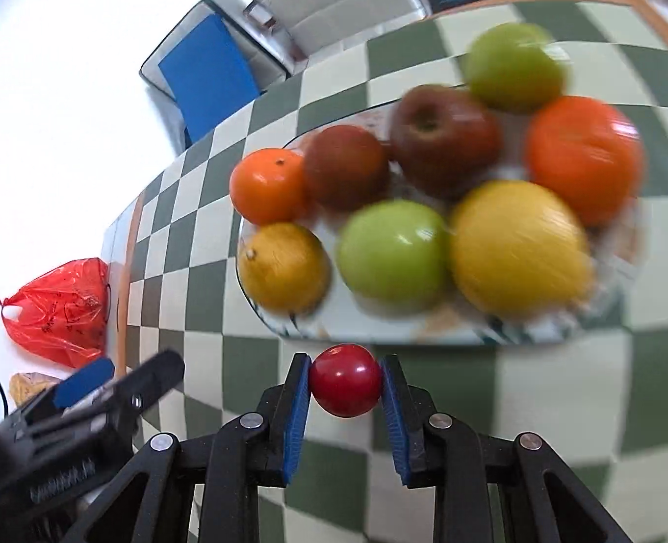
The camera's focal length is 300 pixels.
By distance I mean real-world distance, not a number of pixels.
The Euclidean distance from the spot at (409, 60) to the spot at (283, 40) measures 180.7 cm.
The straight-line distance between the spot at (479, 146) and the spot at (527, 271) is 6.3 cm.
The camera is separated from the spot at (283, 40) by 146.2 cm.
From the lens, the spot at (409, 60) is about 21.6 cm away.
Relative to the camera, the spot at (479, 146) sits at a depth of 12.1 cm.
Of the spot at (527, 271) and the spot at (438, 98), the camera is farther from the spot at (438, 98).
Of the spot at (482, 264) and the spot at (231, 209), the one in front from the camera's view is the spot at (482, 264).
